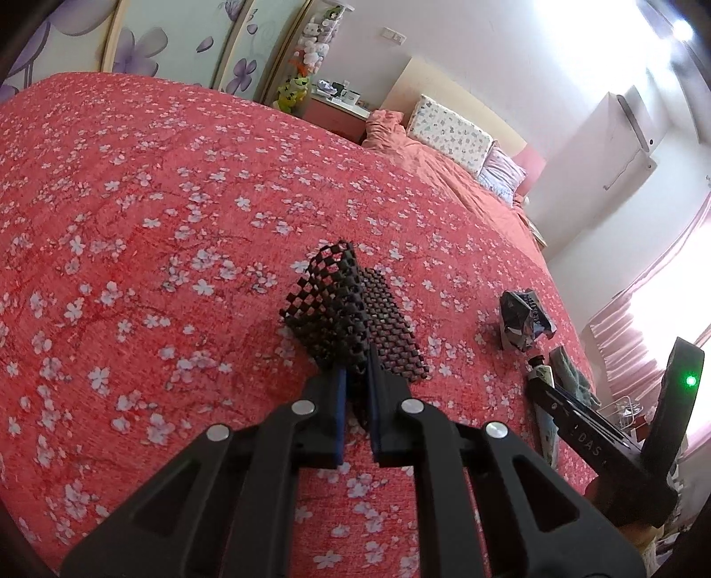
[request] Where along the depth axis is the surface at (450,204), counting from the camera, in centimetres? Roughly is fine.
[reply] Roughly 35 centimetres.
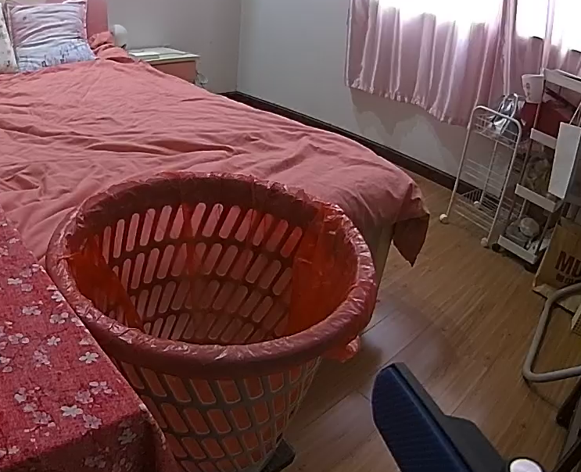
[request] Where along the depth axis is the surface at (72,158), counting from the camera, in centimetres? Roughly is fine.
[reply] Roughly 108 centimetres.
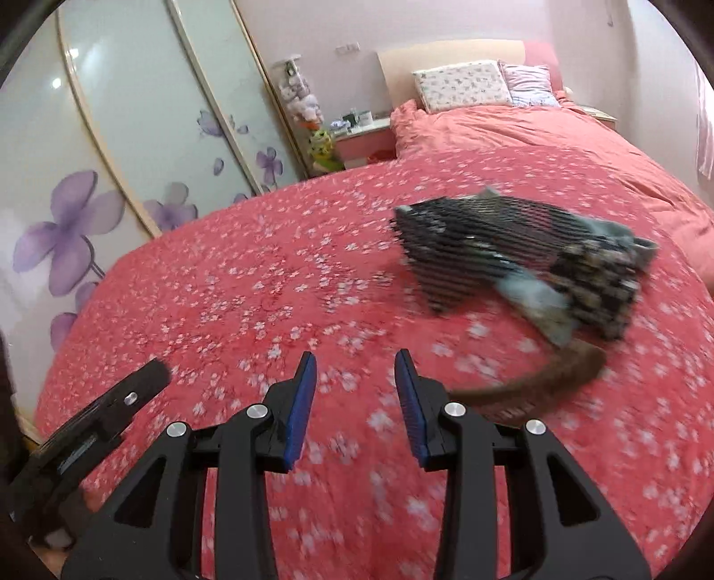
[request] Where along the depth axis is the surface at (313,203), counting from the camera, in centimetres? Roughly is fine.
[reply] Roughly 34 centimetres.
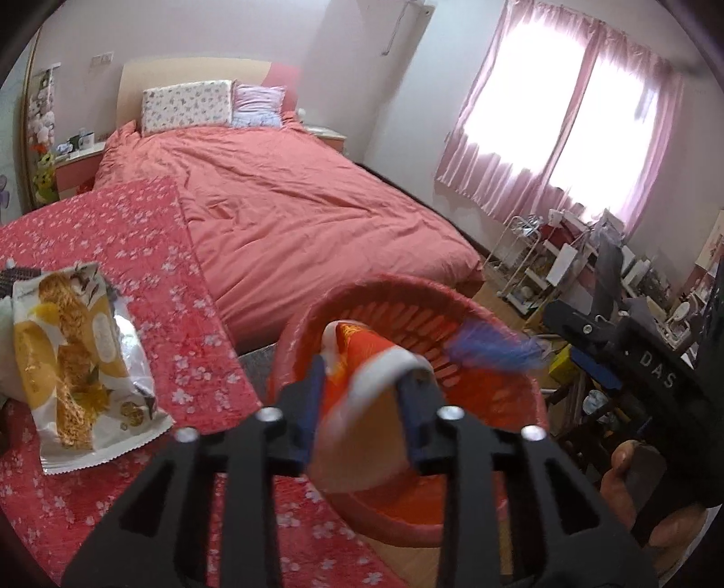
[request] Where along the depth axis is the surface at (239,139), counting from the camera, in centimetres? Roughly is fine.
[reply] Roughly 131 centimetres.
